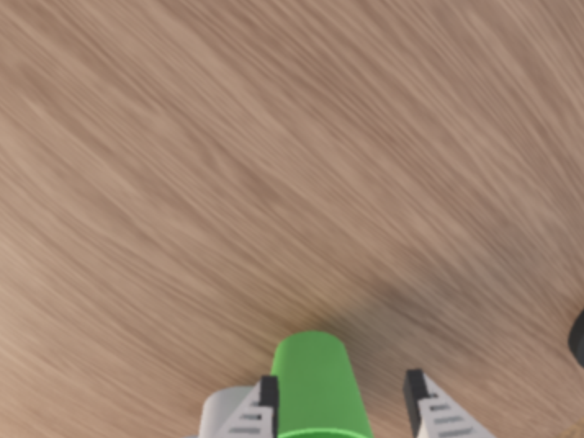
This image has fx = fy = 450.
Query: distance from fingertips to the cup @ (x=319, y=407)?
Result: The cup @ (x=319, y=407) is located 10.8 cm from the end effector's fingertips.
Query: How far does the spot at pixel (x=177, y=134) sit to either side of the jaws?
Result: The horizontal offset in the image from the tool tip to the spot at pixel (x=177, y=134) is 8.0 cm to the left.
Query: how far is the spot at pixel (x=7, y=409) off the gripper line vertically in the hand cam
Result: In the tool frame, the spot at pixel (x=7, y=409)'s up/down displacement from the approach line is 24.1 cm down.
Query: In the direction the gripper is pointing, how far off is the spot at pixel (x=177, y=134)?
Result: Only counting the approach direction, the spot at pixel (x=177, y=134) is forward of the fingertip plane by 12.8 cm.
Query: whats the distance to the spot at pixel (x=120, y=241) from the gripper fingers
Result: Measured from the fingertips, the spot at pixel (x=120, y=241) is 18.2 cm away.
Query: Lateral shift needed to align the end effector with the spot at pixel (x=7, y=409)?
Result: I need to move sideways to line up with the spot at pixel (x=7, y=409), and the move is 32.1 cm to the left.
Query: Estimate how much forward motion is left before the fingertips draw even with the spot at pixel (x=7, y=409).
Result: Only counting the approach direction, the spot at pixel (x=7, y=409) is forward of the fingertip plane by 12.6 cm.
